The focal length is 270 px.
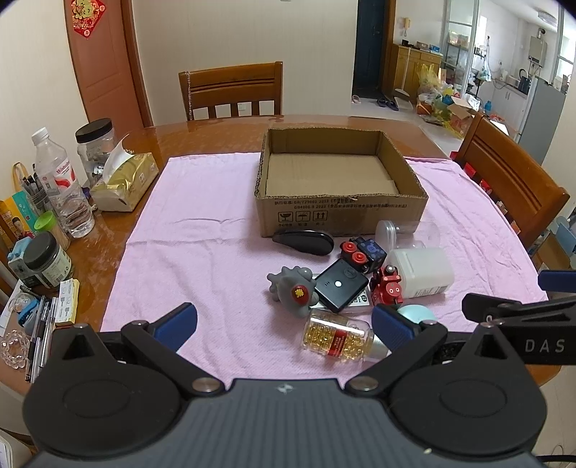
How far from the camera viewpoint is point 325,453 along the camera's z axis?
0.038 metres

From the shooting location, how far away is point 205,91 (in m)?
0.839

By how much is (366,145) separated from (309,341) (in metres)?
0.441

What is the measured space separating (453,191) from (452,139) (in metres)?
2.758

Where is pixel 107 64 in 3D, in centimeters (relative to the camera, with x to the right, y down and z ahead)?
(-126.5, -126.8, 127.6)

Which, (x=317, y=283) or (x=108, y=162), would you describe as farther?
(x=108, y=162)

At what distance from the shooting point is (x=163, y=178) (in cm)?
51.4

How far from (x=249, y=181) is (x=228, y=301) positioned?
0.834ft

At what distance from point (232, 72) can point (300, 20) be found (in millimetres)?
1296

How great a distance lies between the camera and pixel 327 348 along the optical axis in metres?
0.254

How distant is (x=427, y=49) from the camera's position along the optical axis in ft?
8.840

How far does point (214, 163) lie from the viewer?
1.783ft

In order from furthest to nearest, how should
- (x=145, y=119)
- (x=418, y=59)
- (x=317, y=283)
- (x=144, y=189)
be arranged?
1. (x=418, y=59)
2. (x=145, y=119)
3. (x=144, y=189)
4. (x=317, y=283)

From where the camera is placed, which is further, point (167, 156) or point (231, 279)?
point (167, 156)

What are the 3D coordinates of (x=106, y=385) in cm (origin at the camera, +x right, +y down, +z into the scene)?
(-4.5, 3.6, 5.0)

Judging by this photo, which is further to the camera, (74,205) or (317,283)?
(74,205)

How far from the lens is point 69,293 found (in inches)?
12.07

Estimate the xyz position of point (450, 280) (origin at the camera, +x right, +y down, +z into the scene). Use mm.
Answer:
(217, 50, 301)

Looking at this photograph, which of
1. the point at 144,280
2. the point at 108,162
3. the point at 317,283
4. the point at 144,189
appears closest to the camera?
the point at 317,283

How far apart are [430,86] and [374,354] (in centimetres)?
397.4

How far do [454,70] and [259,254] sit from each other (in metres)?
4.409

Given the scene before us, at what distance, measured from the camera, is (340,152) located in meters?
0.546

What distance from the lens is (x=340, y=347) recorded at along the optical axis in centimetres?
24.9
